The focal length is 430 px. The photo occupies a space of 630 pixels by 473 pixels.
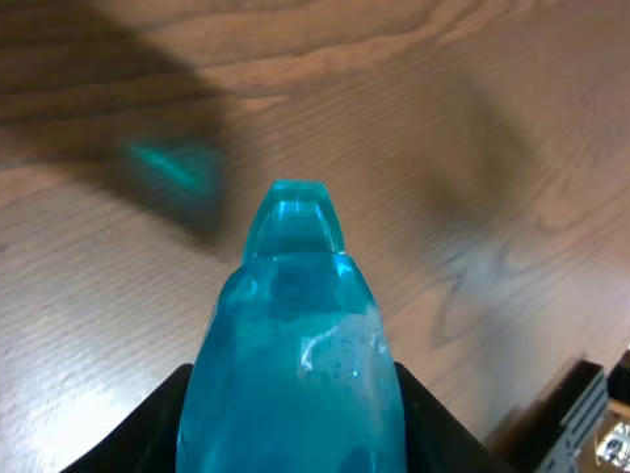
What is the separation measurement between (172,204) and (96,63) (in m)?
0.071

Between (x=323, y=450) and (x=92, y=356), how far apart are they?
167 millimetres

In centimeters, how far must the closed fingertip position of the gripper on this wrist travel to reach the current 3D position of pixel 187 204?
14.0

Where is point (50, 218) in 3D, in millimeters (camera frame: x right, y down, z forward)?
(-115, -8, 176)

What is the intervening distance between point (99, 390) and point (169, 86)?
150 mm

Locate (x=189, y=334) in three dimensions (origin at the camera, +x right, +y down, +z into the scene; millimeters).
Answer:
(-66, 51, 219)

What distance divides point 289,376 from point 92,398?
0.171m

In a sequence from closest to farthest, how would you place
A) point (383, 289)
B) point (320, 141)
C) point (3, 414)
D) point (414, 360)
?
point (3, 414)
point (320, 141)
point (383, 289)
point (414, 360)

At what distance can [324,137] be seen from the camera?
0.857ft

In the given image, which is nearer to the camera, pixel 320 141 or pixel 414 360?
pixel 320 141

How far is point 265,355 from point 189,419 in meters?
0.016

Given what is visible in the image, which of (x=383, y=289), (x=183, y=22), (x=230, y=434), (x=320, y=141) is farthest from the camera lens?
(x=383, y=289)

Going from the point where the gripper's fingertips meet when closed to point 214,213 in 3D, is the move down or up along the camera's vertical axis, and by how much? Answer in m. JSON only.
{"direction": "up", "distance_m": 0.046}

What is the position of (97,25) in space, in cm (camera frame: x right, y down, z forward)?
(-9.6, -9.3, 18.1)

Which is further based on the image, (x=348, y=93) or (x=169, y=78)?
(x=348, y=93)

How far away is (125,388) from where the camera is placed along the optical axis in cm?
20.1

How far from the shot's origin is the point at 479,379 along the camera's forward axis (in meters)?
0.391

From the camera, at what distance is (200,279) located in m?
0.220

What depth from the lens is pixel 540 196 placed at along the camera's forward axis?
1.400 feet

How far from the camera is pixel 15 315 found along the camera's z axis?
0.559 ft

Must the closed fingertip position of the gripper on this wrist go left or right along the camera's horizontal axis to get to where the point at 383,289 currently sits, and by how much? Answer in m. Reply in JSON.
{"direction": "right", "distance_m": 0.056}

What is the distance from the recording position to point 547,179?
433 millimetres

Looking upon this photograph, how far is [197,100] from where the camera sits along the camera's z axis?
0.211 m

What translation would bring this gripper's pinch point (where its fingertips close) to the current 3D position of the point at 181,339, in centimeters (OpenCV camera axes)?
(-6.1, 2.0, 12.2)

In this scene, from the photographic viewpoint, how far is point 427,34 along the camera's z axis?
0.309 m

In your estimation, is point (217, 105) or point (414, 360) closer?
point (217, 105)
